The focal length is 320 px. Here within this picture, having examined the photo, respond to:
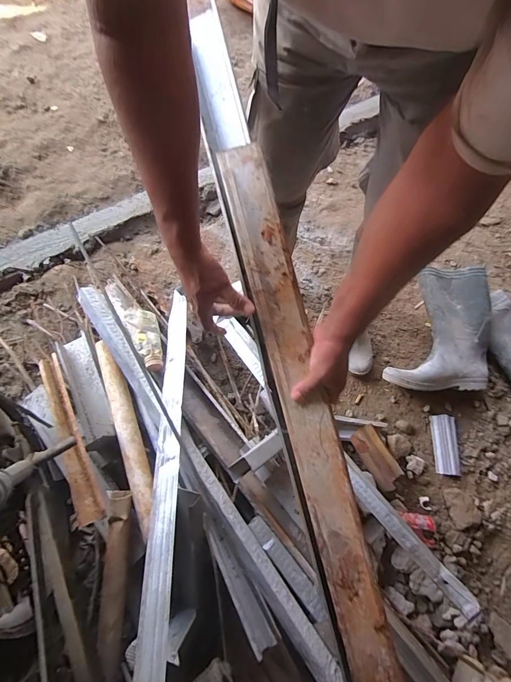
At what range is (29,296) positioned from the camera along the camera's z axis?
978 mm

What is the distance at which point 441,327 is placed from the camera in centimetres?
90.2

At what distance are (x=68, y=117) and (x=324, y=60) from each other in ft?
4.295

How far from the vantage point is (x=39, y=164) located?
3.987 feet

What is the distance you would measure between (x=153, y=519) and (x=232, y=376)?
17.60 inches

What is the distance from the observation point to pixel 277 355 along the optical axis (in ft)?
1.632

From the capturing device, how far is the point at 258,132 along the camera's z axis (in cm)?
59.5

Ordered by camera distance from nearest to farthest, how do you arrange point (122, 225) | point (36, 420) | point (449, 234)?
point (449, 234) < point (36, 420) < point (122, 225)

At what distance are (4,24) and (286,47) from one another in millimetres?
1922

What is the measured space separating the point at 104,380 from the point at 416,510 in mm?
860

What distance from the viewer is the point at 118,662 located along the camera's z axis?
635 millimetres

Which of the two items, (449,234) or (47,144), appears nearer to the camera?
(449,234)

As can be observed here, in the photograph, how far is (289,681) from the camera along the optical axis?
2.198 ft

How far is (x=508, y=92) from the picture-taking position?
208mm

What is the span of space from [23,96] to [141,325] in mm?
1291

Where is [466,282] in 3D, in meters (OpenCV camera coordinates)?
(0.622, -0.174, 0.938)

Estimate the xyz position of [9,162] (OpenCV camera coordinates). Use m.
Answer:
(-0.930, -0.674, 1.204)

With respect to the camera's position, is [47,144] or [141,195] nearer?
[141,195]

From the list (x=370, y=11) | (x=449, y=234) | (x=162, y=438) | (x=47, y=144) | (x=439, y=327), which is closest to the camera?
(x=370, y=11)

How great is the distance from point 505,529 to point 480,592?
163 mm

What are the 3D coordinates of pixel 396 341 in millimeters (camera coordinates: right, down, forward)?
(447, 1, 1006)

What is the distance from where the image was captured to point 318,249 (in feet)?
3.747

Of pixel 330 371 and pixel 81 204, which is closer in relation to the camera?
pixel 330 371
